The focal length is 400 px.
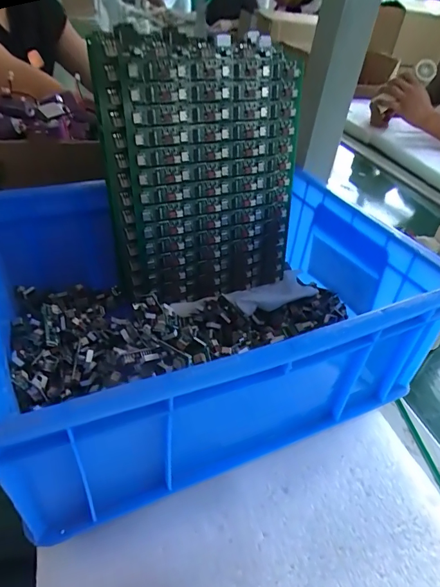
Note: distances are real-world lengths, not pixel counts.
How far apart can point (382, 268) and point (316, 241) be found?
9.8 cm

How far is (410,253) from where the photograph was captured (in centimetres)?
32.7

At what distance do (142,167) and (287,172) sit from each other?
0.14 metres

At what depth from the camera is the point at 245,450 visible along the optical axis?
0.982 feet

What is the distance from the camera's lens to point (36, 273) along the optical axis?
0.43 metres

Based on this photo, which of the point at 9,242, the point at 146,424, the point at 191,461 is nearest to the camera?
the point at 146,424

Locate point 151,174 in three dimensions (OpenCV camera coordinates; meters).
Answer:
(-0.057, -0.099, 0.330)

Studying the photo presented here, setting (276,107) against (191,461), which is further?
(276,107)

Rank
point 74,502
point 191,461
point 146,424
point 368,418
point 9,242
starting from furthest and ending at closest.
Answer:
point 9,242, point 368,418, point 191,461, point 74,502, point 146,424

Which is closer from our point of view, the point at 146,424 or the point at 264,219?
the point at 146,424

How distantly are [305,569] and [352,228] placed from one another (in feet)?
0.92

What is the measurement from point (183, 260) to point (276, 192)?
11.5 centimetres

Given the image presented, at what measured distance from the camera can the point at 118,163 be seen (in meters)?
0.33

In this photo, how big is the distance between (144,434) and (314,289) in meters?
0.25

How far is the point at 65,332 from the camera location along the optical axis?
1.114 ft

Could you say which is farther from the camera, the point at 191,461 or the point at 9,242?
the point at 9,242

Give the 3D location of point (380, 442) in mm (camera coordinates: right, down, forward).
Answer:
(130, 121, 321)

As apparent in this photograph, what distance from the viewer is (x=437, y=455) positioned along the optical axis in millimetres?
355

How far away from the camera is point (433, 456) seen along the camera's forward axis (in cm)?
35.4

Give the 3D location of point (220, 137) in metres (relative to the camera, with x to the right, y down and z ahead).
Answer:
(0.001, -0.134, 0.341)

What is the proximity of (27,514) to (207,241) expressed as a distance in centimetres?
25.6

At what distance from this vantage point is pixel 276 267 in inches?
17.46

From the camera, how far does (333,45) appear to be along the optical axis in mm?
368
